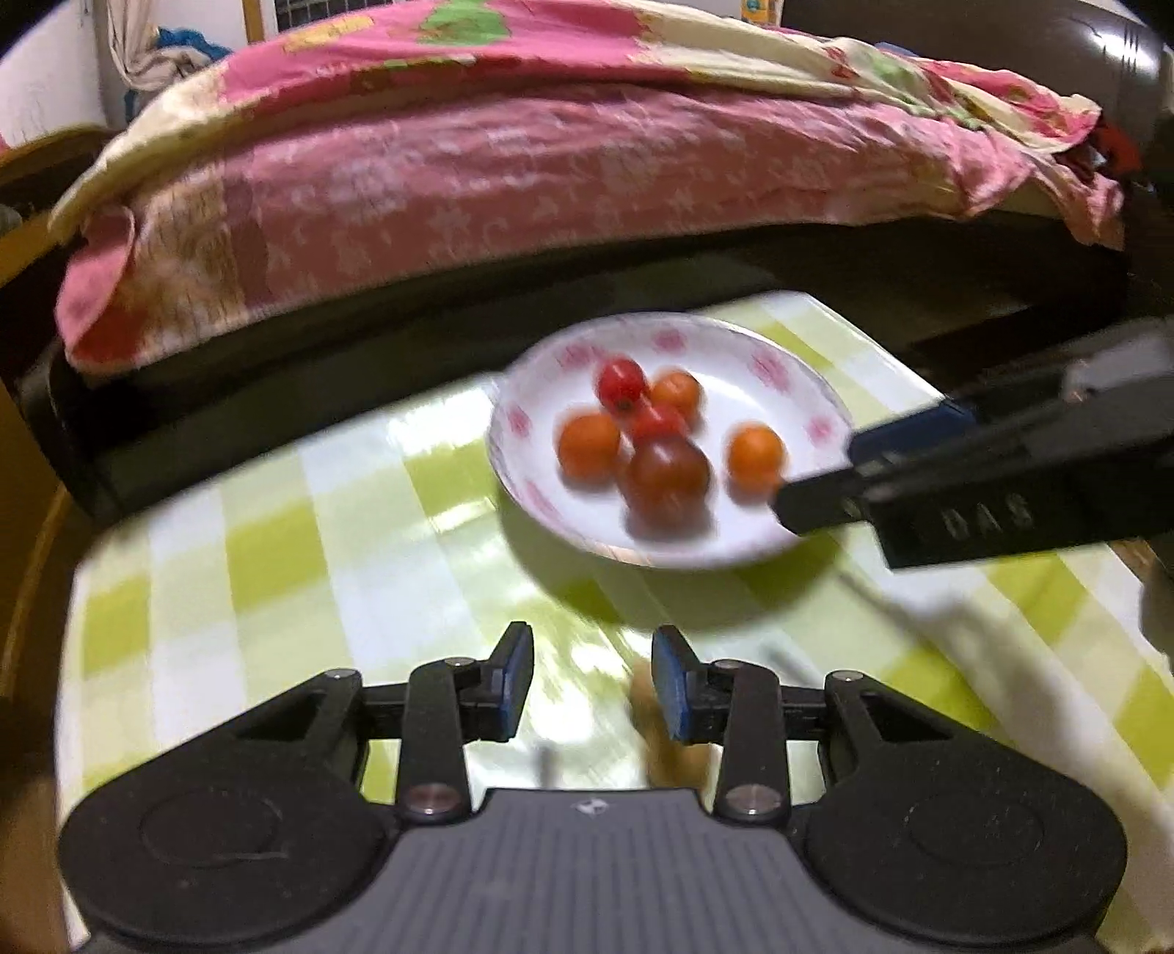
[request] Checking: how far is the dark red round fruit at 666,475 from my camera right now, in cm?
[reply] 22.8 centimeters.
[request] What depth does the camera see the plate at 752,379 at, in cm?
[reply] 30.6 centimeters.
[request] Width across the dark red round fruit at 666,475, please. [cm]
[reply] 3.8 centimeters.
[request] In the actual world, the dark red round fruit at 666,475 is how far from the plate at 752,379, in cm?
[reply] 11.8 centimeters.
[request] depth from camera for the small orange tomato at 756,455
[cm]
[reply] 24.8 centimeters.
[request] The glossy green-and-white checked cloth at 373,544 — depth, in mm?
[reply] 254 millimeters.
